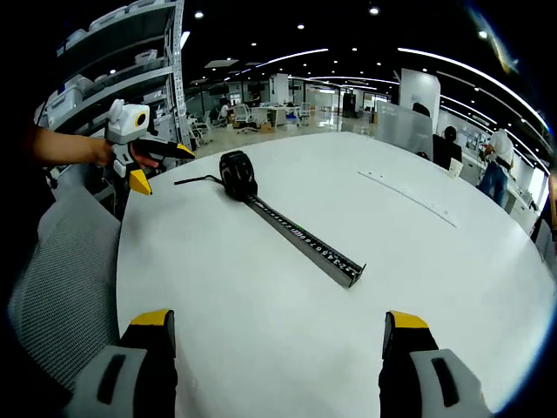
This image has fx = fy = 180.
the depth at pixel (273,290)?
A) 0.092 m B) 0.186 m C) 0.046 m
B
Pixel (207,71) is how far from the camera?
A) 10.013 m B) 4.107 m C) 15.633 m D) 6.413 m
B
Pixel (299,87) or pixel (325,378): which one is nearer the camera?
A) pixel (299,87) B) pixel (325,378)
B
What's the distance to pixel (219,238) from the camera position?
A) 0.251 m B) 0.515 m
A
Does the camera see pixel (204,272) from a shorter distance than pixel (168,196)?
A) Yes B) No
A
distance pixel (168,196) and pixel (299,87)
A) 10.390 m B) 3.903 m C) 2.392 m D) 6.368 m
D
